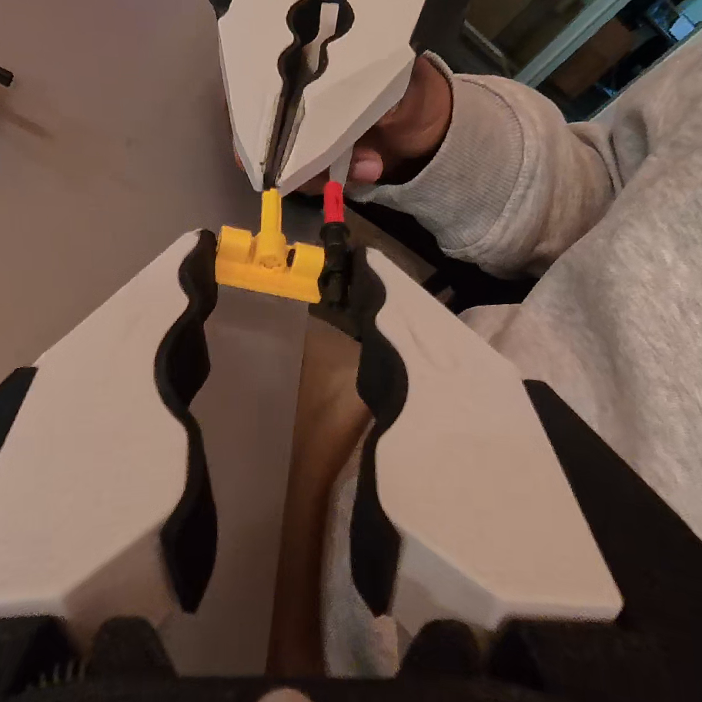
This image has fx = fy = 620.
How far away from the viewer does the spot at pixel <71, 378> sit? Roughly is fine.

Depth: 9 centimeters.

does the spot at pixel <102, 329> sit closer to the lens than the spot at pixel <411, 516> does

No.

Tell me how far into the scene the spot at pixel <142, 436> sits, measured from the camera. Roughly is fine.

Close to 8 centimeters.

